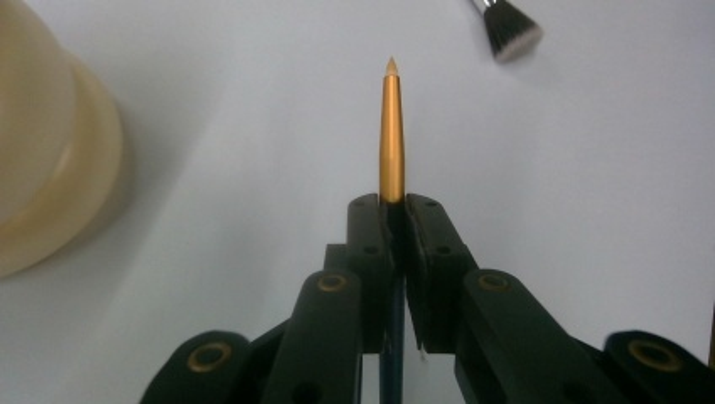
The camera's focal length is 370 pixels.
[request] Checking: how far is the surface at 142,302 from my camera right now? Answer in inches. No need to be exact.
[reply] 6 inches
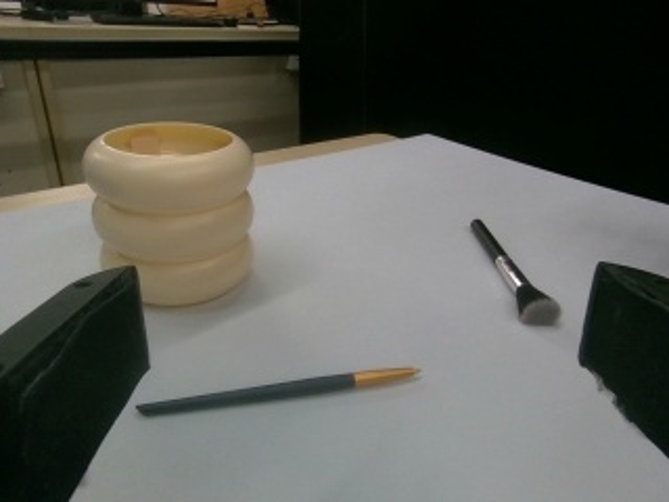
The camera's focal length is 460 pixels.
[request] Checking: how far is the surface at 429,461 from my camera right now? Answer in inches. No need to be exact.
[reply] 8 inches
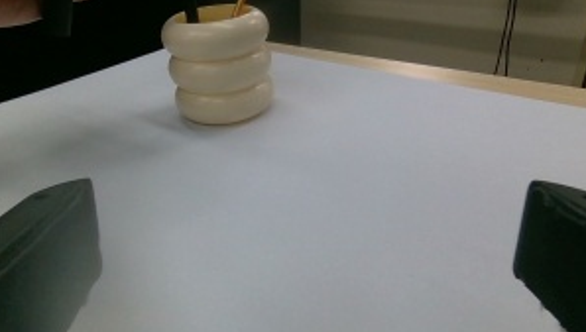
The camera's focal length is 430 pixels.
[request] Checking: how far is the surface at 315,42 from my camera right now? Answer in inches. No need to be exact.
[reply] 73 inches
